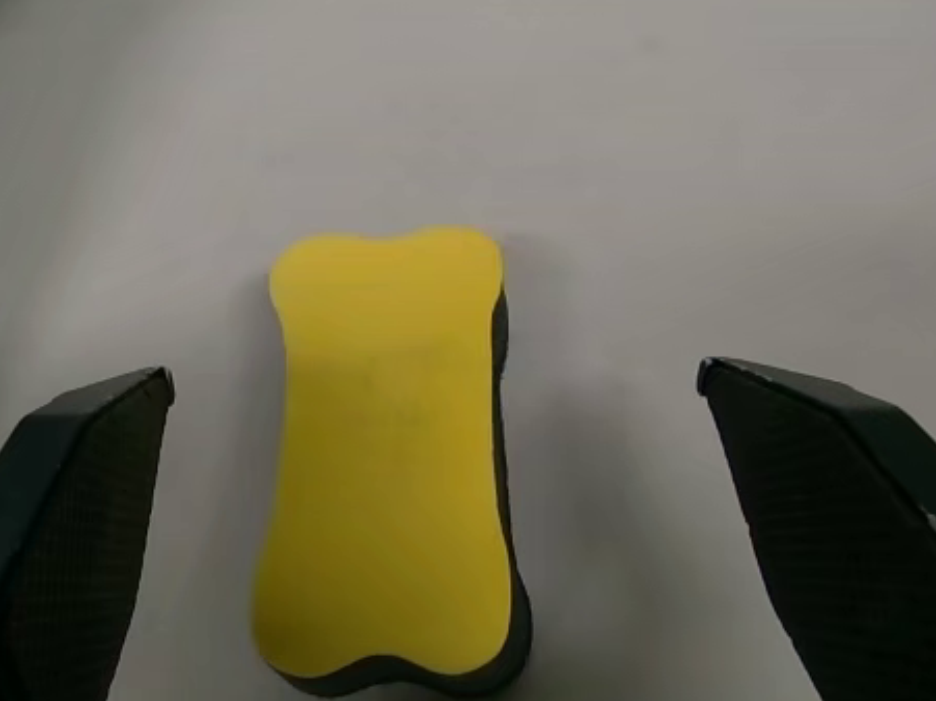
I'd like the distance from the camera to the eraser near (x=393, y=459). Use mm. 107
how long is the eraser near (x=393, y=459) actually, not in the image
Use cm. 6.3
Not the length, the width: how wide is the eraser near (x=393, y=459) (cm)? 2.9
